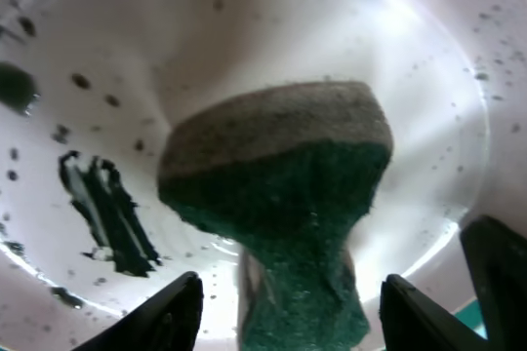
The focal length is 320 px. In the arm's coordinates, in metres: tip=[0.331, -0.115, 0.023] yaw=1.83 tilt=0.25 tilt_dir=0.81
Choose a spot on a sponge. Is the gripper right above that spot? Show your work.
Sponge: pixel (282, 185)
Going straight down, the gripper lands at: (288, 288)
Error right in the image ≈ -0.002 m
Error up in the image ≈ 0.041 m
Image right, in the arm's axes = (cos(yaw), sin(yaw)) = (cos(1.83), sin(1.83)) = (-0.256, 0.967)
Image up, in the arm's axes = (-sin(yaw), cos(yaw)) = (-0.967, -0.256)
Move = error right * image right + error up * image up = -0.002 * (-0.256, 0.967) + 0.041 * (-0.967, -0.256) = (-0.039, -0.012) m
Target = tip + move = (0.331, -0.115) + (-0.039, -0.012) = (0.292, -0.127) m
Length of the move = sqrt((-0.039)^2 + (-0.012)^2) = 0.041 m
Lined up (within 0.02 m)? 0.041 >= 0.02, so no
